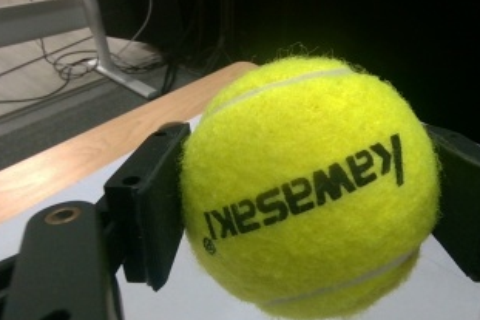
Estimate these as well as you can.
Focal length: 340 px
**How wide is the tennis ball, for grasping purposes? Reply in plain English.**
To grasp the tennis ball, the gripper must open about 5.1 cm.

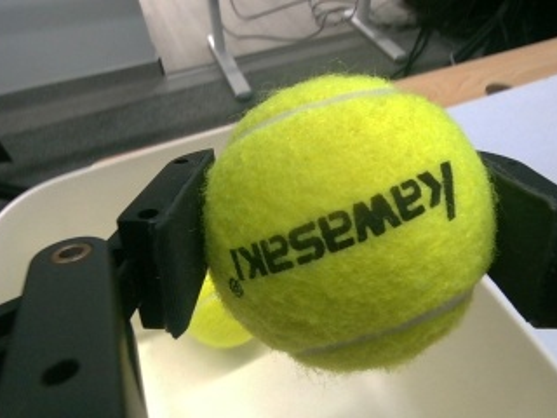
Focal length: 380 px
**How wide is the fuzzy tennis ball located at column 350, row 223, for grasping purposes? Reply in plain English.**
To grasp the fuzzy tennis ball located at column 350, row 223, the gripper must open about 5.1 cm.

